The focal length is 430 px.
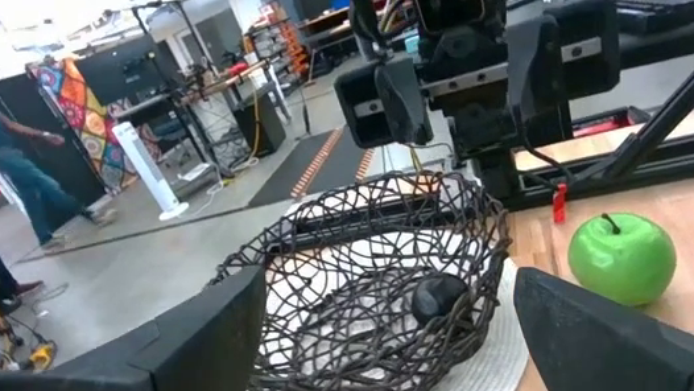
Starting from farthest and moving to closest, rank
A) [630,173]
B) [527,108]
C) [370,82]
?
[630,173]
[370,82]
[527,108]

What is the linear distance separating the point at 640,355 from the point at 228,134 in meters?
4.62

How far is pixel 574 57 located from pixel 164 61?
4.17 meters

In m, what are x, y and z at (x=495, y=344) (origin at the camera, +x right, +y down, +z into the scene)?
(0.136, 0.136, 0.384)

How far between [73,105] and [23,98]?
45.0 centimetres

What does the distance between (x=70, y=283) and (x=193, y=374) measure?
3.99 metres

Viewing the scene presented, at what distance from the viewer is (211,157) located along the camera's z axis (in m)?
4.17

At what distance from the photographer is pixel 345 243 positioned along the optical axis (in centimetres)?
63.8

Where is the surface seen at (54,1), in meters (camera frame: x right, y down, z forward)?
(-2.977, -1.966, 4.418)

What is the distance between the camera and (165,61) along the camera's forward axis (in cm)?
389.6

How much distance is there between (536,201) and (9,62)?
5.46 meters

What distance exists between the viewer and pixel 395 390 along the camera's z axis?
1.087 ft

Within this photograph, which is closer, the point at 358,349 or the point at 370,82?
the point at 370,82

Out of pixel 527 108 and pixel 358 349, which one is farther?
pixel 358 349

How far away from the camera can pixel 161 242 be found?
3374mm

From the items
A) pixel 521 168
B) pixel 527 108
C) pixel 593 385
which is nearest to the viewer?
pixel 593 385

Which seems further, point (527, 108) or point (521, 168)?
point (521, 168)

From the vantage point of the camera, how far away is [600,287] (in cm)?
35.5

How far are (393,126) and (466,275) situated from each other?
21.6cm

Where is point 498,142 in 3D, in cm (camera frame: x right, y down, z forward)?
(18.5, -6.5, 52.4)

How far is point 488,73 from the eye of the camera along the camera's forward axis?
0.29 meters

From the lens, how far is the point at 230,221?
322.6 centimetres

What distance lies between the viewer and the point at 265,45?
5.07m
